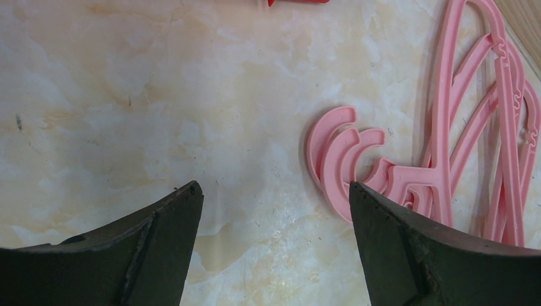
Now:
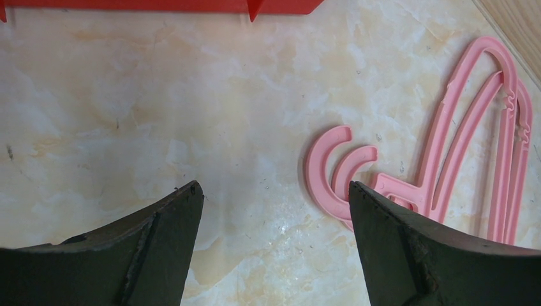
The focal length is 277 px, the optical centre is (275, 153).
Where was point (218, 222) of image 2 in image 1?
[227, 208]
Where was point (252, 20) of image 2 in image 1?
[269, 5]
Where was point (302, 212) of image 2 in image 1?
[311, 202]
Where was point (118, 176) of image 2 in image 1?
[128, 154]
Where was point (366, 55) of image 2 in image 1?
[381, 49]
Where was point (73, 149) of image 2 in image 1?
[83, 124]
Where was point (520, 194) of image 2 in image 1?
[528, 198]
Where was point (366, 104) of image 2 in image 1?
[379, 97]
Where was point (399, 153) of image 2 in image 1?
[410, 149]
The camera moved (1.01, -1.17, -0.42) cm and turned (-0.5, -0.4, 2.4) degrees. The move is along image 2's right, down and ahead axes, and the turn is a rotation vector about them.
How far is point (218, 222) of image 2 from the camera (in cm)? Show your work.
Match in image 1: (227, 208)
Lens distortion: small
Without the rotation = (227, 208) rotated by (0.5, 0.4, -2.4) degrees = (231, 207)
Shift in y = 207 - 222 = -15 px
Pixels from centre = 207 - 153 = 54 px
Depth = (focal length · move down - pixels from centre · move ahead) / shift = (277 · (-1.17) - 54 · (-0.42)) / (-15) = (-324.09 - (-22.68)) / (-15) = -301.41 / (-15) = 20.1 cm
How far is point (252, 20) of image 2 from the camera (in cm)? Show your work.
Match in image 1: (269, 5)
Lens distortion: small
Without the rotation = (269, 5) rotated by (0.5, 0.4, -2.4) degrees = (265, 2)
Shift in y = 2 - 20 = -18 px
Pixels from centre = 2 - 153 = -151 px
Depth = (focal length · move down - pixels from centre · move ahead) / shift = (277 · (-1.17) - (-151) · (-0.42)) / (-18) = (-324.09 - 63.42) / (-18) = -387.51 / (-18) = 21.5 cm
